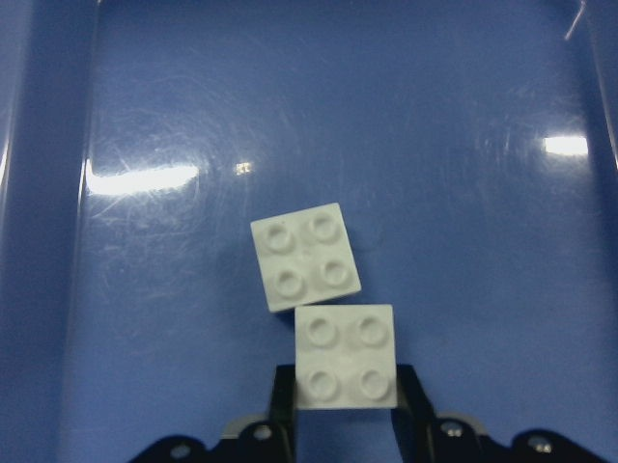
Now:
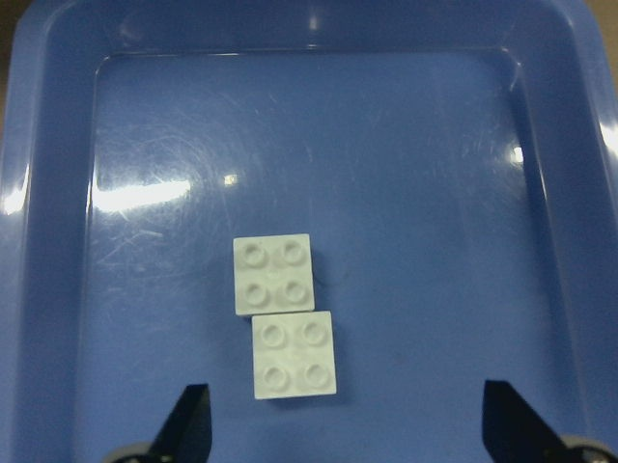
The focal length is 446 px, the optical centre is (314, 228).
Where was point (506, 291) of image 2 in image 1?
[568, 264]
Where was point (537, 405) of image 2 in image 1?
[603, 398]
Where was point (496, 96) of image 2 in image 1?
[558, 41]
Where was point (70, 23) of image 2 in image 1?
out of view
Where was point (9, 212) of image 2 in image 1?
out of view
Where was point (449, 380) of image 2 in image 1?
[500, 365]
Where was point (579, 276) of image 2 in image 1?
out of view
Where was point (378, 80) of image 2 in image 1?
[420, 19]
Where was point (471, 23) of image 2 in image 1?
out of view
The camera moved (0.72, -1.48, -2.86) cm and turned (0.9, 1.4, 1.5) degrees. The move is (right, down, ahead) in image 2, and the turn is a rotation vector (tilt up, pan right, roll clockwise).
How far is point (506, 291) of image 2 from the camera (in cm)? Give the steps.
In image 1: (568, 264)
Lens distortion: small
Without the rotation = (568, 264) rotated by (-0.9, -1.4, -1.5) degrees = (555, 264)
Parallax in x = 555 - 506 = 49 px
Pixels from centre = 555 - 314 = 241 px
Depth = (focal length * move right - pixels from centre * move ahead) / parallax = (446 * 0.72 - 241 * (-2.86)) / 49 = (321.12 - (-689.26)) / 49 = 1010.38 / 49 = 20.6 cm
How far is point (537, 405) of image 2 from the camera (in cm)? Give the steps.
In image 1: (603, 398)
Lens distortion: small
Without the rotation = (603, 398) rotated by (-0.9, -1.4, -1.5) degrees = (594, 396)
Parallax in x = 594 - 537 = 57 px
Pixels from centre = 594 - 314 = 280 px
Depth = (focal length * move right - pixels from centre * move ahead) / parallax = (446 * 0.72 - 280 * (-2.86)) / 57 = (321.12 - (-800.8)) / 57 = 1121.92 / 57 = 19.7 cm
